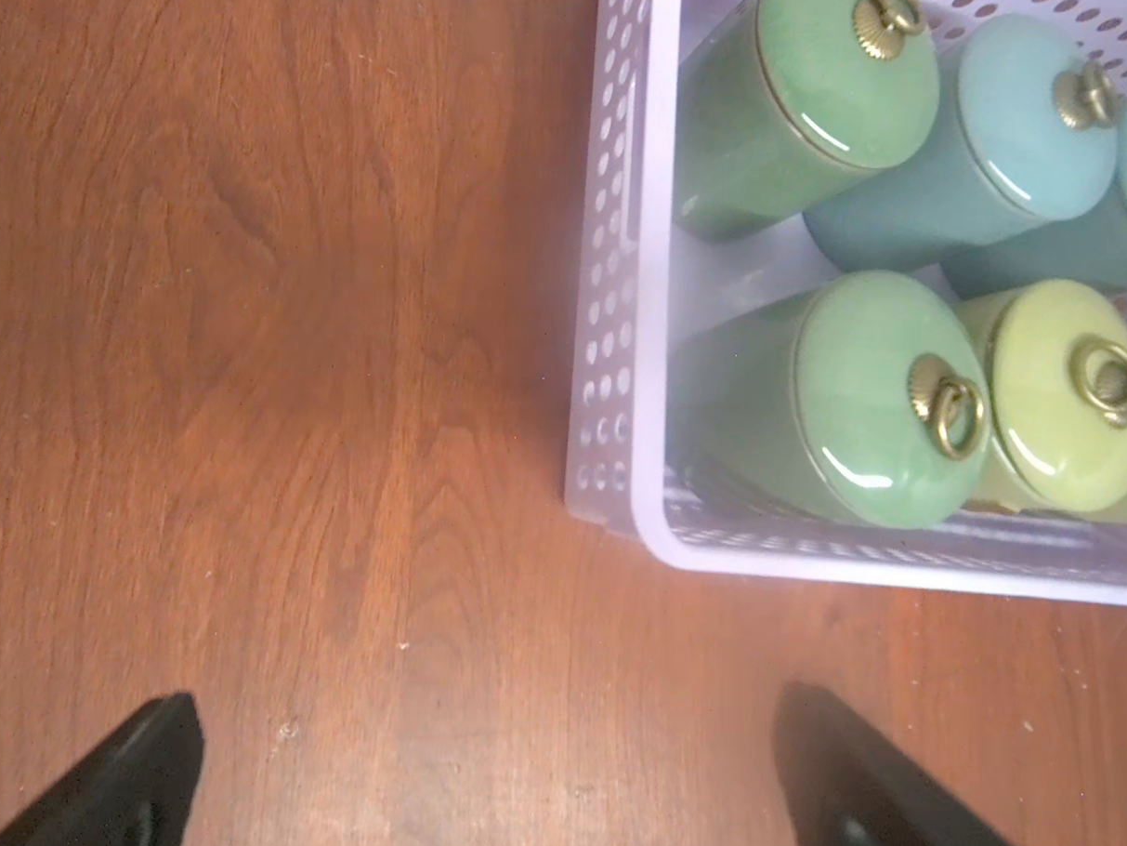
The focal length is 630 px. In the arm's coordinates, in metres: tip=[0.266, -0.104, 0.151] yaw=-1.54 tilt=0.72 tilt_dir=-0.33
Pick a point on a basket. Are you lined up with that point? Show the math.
Basket: at (967, 577)
Going straight down, the gripper lands at: (379, 581)
Error right in the image: about 0.180 m
Error up in the image: about 0.004 m
Image right, in the arm's axes = (cos(yaw), sin(yaw)) = (cos(-1.54), sin(-1.54)) = (0.031, -1.000)
Image up, in the arm's axes = (-sin(yaw), cos(yaw)) = (1.000, 0.031)
Move = error right * image right + error up * image up = 0.180 * (0.031, -1.000) + 0.004 * (1.000, 0.031) = (0.010, -0.180) m
Target = tip + move = (0.266, -0.104) + (0.010, -0.180) = (0.276, -0.284) m
Distance to move = sqrt(0.010^2 + (-0.180)^2) = 0.180 m
Lined up (within 0.02 m)? 0.180 >= 0.02, so no
